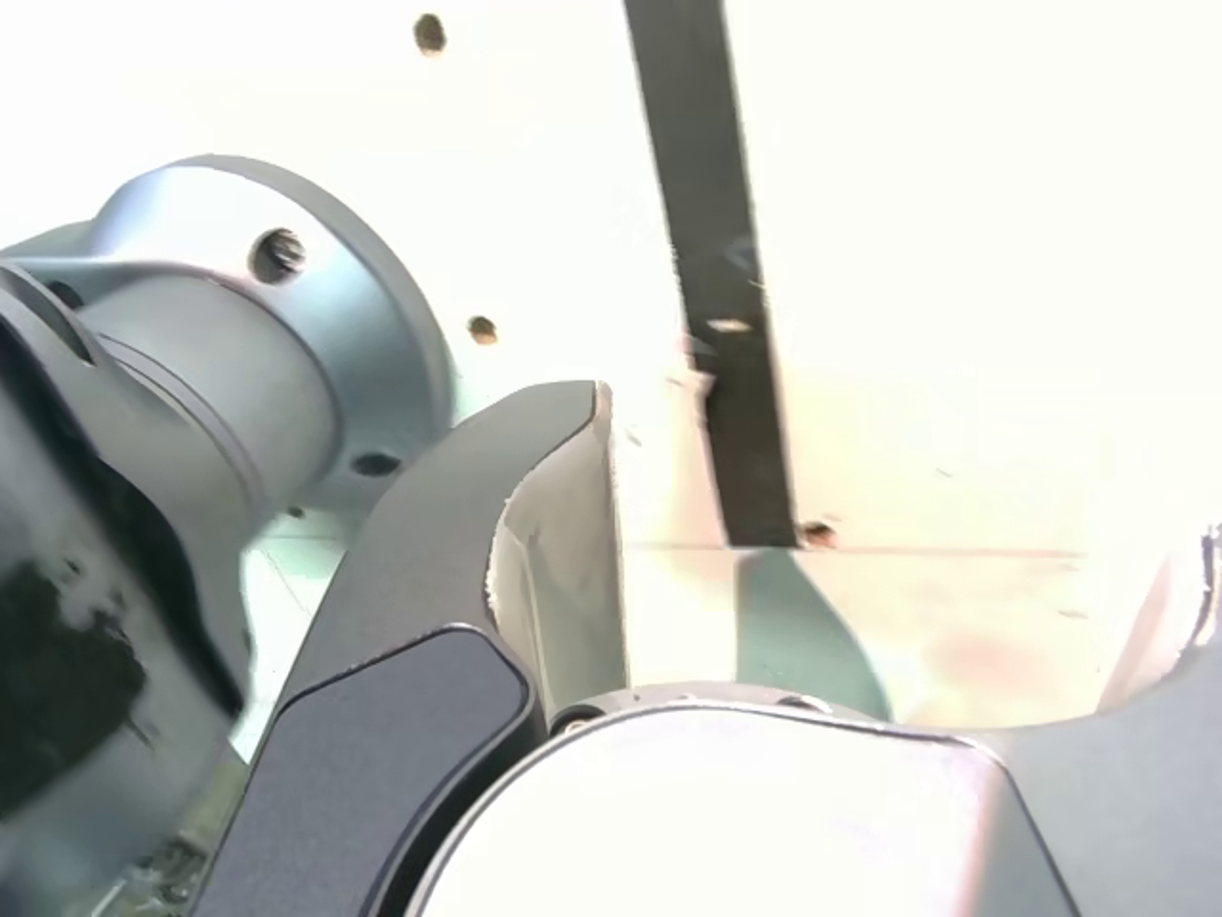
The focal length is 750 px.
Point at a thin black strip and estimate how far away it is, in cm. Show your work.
Position in the image: (711, 287)
Opposite edges: (680, 278), (759, 265)
Size in pixels = sqrt((759 - 680)^2 + (278 - 265)^2) = 80 px
True size ≈ 1.8 cm
Depth = focal length * true size / size in pixels = 750 * 1.8 / 80 = 16.9 cm
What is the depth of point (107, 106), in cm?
18.4
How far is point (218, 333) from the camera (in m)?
0.17
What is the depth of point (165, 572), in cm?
15.0
